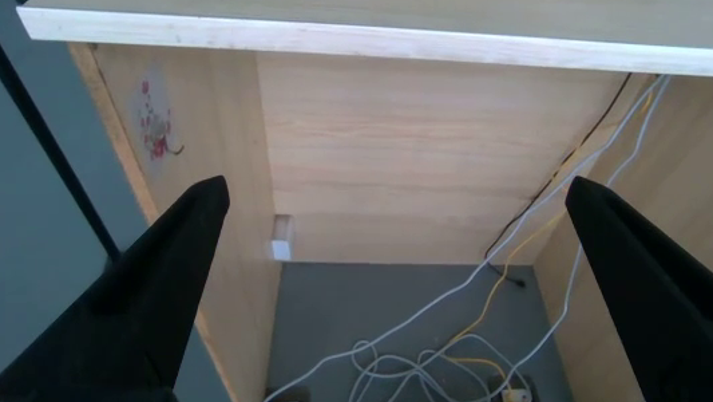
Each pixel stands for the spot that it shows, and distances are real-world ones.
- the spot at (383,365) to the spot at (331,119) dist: 64.7 cm
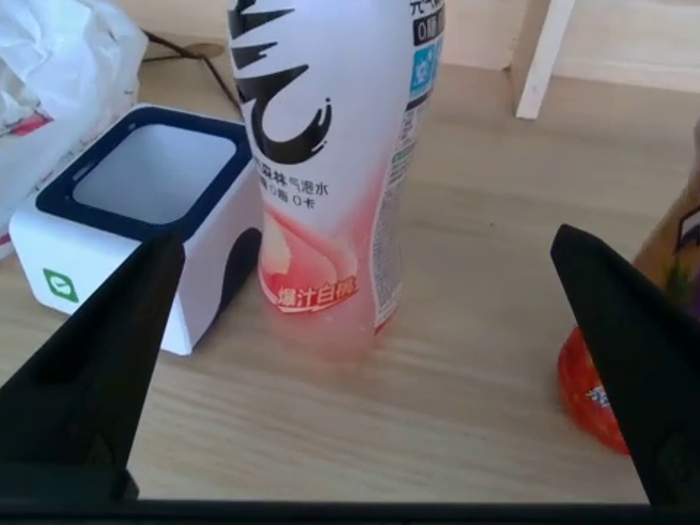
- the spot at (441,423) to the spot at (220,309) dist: 11.6 cm
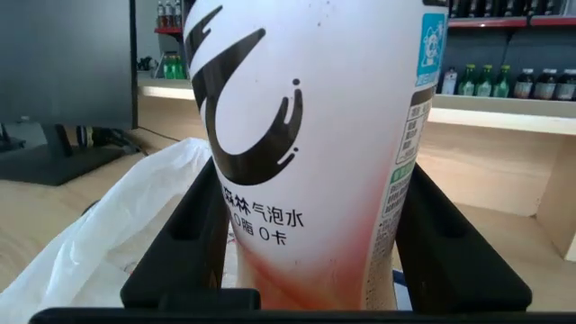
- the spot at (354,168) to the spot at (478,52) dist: 207.6 cm
